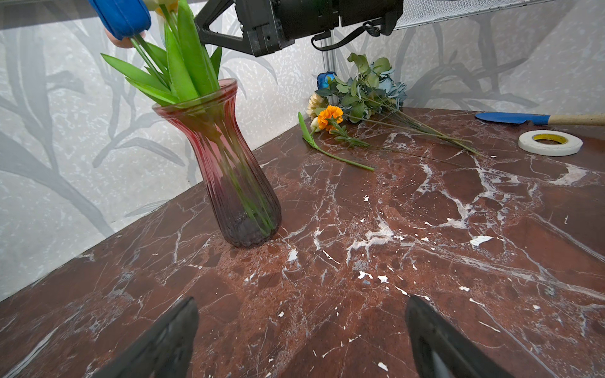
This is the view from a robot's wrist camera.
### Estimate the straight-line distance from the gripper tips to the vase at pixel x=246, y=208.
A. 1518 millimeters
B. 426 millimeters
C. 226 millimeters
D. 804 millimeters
C

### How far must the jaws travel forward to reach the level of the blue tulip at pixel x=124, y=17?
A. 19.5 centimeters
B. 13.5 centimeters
B

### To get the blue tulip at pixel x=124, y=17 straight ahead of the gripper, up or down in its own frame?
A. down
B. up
B

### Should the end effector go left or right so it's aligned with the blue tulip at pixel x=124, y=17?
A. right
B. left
B

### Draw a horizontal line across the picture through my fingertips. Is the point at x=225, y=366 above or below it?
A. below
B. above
A

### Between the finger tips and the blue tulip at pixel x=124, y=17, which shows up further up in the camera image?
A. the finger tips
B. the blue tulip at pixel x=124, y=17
B

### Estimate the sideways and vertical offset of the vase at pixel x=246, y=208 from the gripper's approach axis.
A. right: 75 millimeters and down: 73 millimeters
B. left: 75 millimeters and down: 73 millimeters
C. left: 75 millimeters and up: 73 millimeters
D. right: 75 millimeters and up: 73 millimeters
B

